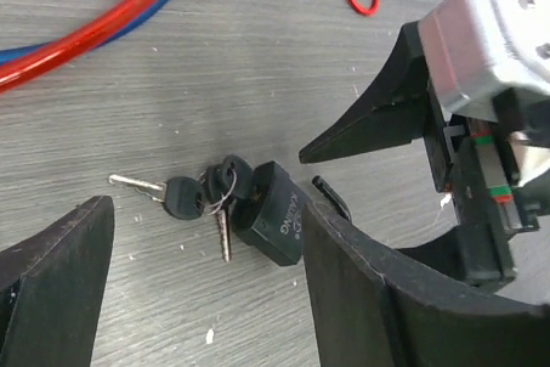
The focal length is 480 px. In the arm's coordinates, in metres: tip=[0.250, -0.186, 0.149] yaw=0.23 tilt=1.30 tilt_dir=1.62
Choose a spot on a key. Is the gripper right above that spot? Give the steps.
Key: pixel (181, 196)
Going straight down, the gripper lands at: (66, 259)
Gap right in the image: about 0.064 m
Gap up in the image: about 0.044 m
Image right, in the arm's axes = (cos(yaw), sin(yaw)) = (cos(0.23), sin(0.23)) = (0.974, 0.228)
Image up, in the arm's axes = (-sin(yaw), cos(yaw)) = (-0.228, 0.974)
Move = gap right * image right + gap up * image up = 0.064 * (0.974, 0.228) + 0.044 * (-0.228, 0.974) = (0.052, 0.057) m
Goal = tip + move = (0.250, -0.186) + (0.052, 0.057) = (0.302, -0.129) m
Length of the move = sqrt(0.052^2 + 0.057^2) = 0.077 m
Lined up (within 0.02 m)? 0.077 >= 0.02, so no
